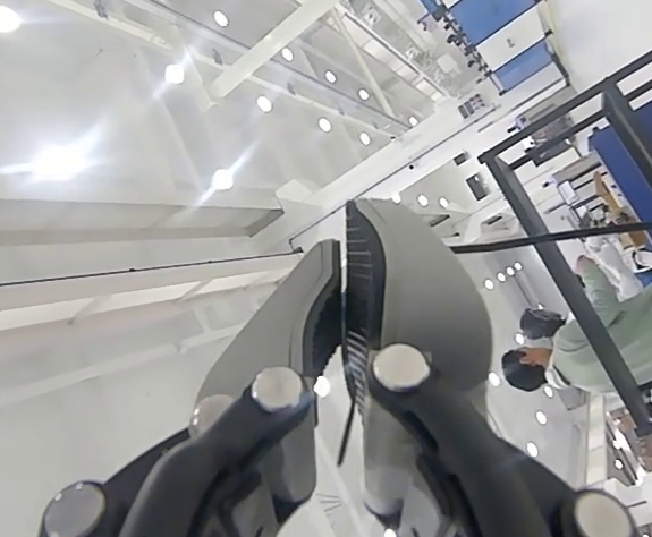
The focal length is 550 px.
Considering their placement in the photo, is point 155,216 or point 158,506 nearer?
point 158,506

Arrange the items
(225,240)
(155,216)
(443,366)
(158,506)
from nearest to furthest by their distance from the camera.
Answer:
(158,506) < (443,366) < (155,216) < (225,240)

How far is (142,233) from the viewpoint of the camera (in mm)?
4794

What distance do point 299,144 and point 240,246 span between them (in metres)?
1.57

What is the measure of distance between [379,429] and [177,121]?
17.480ft

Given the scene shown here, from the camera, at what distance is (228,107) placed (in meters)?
5.60

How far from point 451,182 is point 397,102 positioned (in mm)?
1371

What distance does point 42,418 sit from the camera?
3561 mm

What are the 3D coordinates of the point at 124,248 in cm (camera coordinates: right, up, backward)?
(-166.5, 16.9, -455.3)

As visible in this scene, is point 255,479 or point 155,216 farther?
point 155,216

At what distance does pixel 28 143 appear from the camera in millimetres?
3870

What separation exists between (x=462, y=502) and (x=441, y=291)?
0.137ft

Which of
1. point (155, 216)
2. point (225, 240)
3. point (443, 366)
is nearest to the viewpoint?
point (443, 366)

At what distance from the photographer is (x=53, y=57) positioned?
4.16m

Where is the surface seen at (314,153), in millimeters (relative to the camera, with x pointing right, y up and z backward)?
(-74, 1383, -6475)

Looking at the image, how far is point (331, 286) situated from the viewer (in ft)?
0.39

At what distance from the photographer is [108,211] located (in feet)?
14.34

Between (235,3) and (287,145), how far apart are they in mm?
1640

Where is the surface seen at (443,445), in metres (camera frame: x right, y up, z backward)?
(0.018, -0.025, -0.079)

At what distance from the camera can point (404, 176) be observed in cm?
586.2

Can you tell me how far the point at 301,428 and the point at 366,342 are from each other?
30mm

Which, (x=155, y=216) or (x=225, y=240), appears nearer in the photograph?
(x=155, y=216)

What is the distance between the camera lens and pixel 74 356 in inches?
153.63
